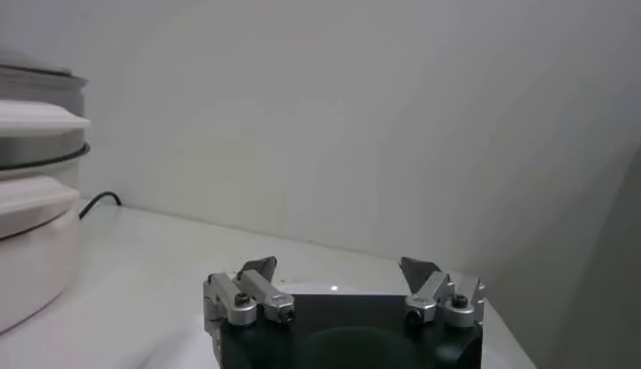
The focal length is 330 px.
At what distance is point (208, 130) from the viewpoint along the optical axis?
56.5 cm

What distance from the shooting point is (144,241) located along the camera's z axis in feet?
1.599

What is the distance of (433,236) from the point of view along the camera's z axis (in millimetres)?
549

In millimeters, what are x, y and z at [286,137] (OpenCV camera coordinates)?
(-62, -80, 548)

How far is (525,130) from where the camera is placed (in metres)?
0.497

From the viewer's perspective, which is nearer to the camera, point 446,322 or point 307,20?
point 446,322

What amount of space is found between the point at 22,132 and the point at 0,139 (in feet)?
0.075

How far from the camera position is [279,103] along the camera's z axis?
0.541 meters

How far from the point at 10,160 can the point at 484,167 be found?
0.560 meters

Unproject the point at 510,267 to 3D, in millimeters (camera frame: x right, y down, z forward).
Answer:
(312, 136, 547)

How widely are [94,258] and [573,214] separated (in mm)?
700

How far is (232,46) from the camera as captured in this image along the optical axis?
0.541m

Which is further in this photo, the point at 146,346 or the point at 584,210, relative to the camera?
the point at 584,210

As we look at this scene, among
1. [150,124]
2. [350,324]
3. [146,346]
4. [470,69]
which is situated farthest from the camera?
[150,124]

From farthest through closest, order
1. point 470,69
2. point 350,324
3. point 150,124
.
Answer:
1. point 150,124
2. point 470,69
3. point 350,324

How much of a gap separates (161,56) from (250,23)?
0.553 feet

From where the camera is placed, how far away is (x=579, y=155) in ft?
1.629

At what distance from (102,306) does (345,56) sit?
45.1 cm

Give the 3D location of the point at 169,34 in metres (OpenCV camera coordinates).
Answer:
(-0.262, -0.256, 0.552)

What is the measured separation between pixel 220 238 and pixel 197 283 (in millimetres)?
146

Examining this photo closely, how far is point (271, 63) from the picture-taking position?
0.534 metres

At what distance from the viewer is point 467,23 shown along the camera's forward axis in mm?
477
